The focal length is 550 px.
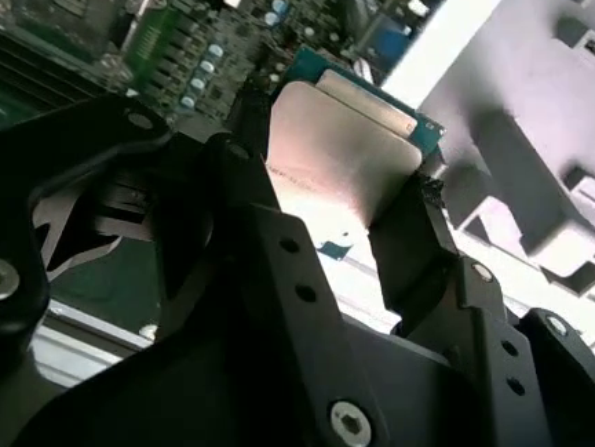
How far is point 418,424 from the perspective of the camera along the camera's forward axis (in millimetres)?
76

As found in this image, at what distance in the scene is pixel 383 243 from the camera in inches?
5.86

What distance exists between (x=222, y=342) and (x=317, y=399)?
0.018 m

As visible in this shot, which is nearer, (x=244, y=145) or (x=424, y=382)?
(x=424, y=382)

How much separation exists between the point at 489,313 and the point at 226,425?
0.056 m

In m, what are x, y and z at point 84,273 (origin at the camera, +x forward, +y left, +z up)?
(0.295, 0.115, -0.027)

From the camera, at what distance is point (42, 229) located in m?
0.087

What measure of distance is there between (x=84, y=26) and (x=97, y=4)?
0.67 inches

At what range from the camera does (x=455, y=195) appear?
412 millimetres

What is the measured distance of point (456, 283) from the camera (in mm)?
113

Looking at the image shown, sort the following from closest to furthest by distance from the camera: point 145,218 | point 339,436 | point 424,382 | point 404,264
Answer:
point 339,436, point 424,382, point 145,218, point 404,264

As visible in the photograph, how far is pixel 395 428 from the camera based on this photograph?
0.241 feet

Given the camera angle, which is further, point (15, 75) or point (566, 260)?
point (15, 75)

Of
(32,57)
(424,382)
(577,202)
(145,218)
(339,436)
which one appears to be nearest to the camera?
(339,436)

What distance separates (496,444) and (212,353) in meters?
0.039

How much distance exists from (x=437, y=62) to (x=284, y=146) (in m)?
0.086

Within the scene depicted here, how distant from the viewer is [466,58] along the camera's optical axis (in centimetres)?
36.0

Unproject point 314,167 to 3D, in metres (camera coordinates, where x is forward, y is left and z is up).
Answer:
(0.145, -0.005, 0.015)

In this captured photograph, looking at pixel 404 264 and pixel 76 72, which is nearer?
pixel 404 264

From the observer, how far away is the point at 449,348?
0.098 meters

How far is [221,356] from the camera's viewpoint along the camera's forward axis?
0.243 feet

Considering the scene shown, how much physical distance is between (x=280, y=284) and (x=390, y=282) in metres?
0.068

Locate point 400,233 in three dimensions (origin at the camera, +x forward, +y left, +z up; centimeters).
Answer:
(14.3, -2.7, -0.3)
